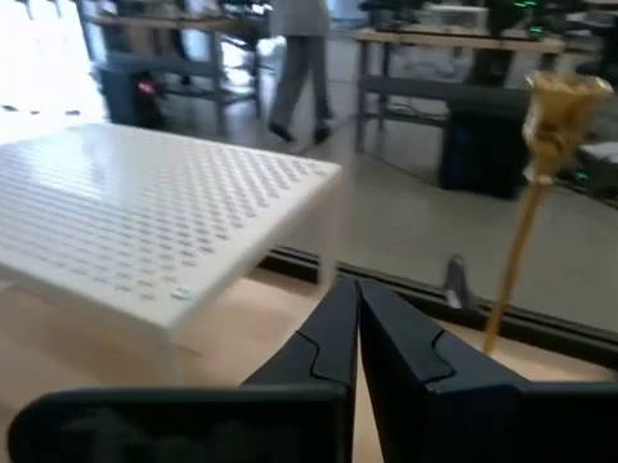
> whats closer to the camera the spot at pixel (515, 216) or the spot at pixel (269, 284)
the spot at pixel (269, 284)
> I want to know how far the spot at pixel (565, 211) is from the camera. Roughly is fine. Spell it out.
two hundred thirty-six centimetres
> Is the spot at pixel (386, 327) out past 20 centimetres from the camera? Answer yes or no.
no
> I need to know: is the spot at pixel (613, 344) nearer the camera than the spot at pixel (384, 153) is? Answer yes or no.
yes
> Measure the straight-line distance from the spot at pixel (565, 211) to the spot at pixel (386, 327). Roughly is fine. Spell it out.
two hundred seventy-two centimetres
